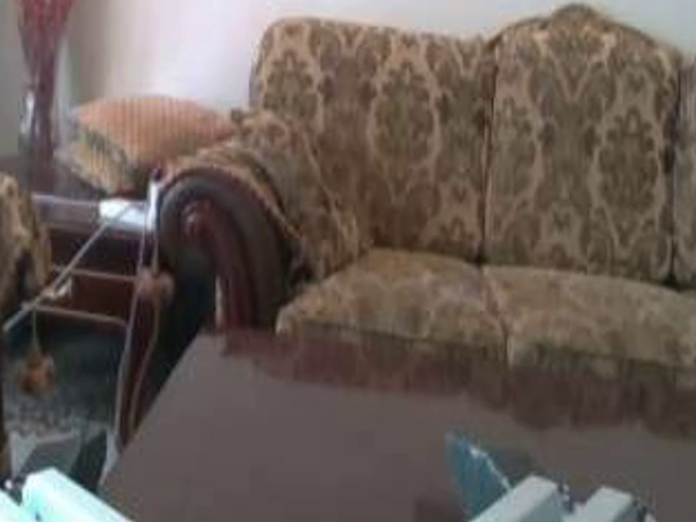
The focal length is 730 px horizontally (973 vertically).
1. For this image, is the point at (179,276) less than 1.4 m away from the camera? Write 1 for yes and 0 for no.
0
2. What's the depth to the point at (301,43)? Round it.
2.3 m.
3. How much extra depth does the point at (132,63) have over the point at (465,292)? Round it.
0.7 m.
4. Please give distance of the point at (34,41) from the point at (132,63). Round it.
0.4 m.
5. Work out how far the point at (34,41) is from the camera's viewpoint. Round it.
2.4 m.
